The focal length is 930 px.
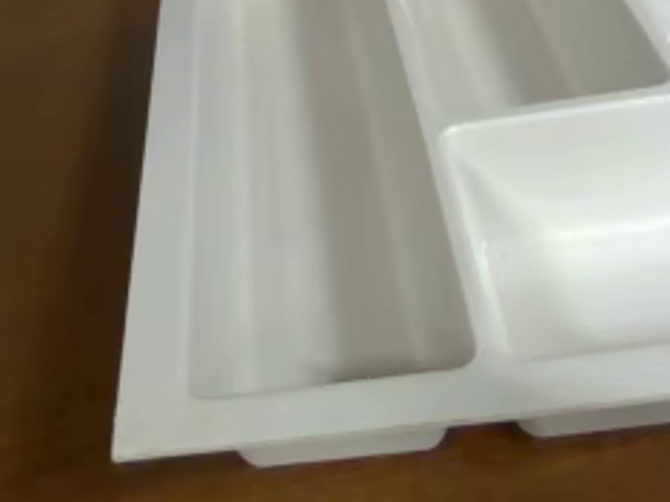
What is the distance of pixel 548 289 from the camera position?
0.306 meters

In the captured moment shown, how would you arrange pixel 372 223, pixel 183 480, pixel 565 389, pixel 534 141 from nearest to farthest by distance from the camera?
pixel 565 389
pixel 183 480
pixel 534 141
pixel 372 223

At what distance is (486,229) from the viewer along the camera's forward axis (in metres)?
0.314

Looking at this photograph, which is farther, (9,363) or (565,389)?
(9,363)

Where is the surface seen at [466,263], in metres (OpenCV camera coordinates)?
(0.034, 0.003, 0.249)

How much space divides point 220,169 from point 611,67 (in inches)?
5.76

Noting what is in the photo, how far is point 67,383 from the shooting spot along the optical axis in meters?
0.300

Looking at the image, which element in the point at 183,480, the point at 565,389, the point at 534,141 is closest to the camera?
the point at 565,389

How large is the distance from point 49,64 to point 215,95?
14.1cm

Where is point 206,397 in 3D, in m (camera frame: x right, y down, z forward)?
(-0.034, 0.038, 0.243)

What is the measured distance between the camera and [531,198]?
0.312 metres

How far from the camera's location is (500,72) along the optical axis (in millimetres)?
390

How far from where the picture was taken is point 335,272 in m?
0.321

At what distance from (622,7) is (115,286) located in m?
0.208

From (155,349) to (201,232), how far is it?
0.164 feet

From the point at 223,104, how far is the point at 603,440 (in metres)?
0.181

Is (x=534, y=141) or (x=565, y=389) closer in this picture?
(x=565, y=389)

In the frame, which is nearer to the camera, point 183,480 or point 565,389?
point 565,389

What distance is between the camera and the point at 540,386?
22.3cm

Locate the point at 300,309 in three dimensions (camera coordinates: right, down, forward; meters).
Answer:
(-0.012, 0.019, 0.310)

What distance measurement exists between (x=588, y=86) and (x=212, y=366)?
0.190 meters

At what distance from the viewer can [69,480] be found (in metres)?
0.274

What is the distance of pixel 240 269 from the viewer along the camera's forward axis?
317 mm
